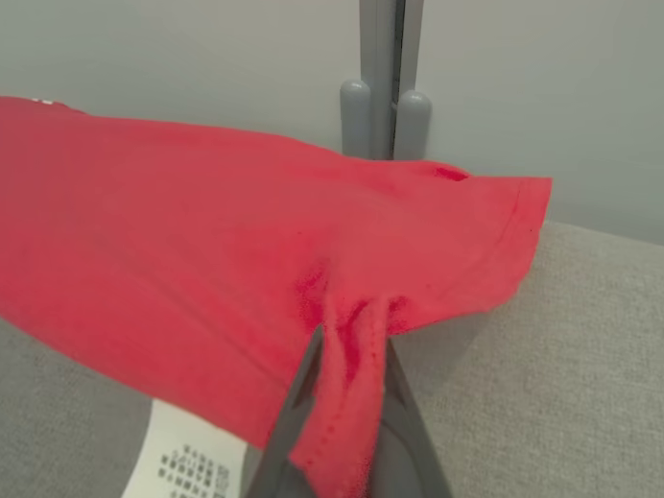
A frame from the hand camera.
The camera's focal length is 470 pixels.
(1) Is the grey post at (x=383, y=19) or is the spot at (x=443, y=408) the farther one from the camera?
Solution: The grey post at (x=383, y=19)
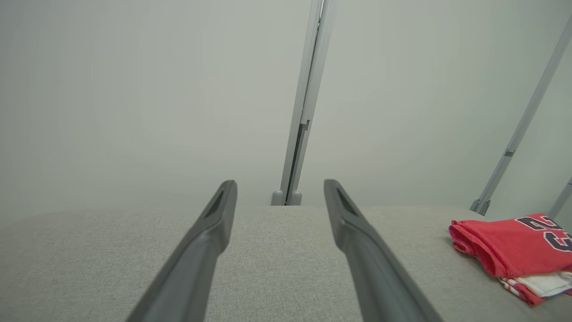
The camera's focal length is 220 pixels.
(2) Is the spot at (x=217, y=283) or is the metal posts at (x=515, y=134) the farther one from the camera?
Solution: The metal posts at (x=515, y=134)
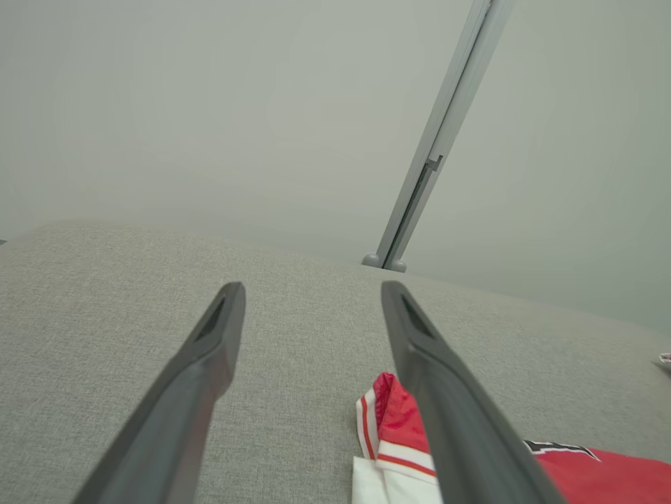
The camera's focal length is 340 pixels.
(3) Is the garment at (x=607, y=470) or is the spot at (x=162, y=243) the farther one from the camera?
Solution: The spot at (x=162, y=243)
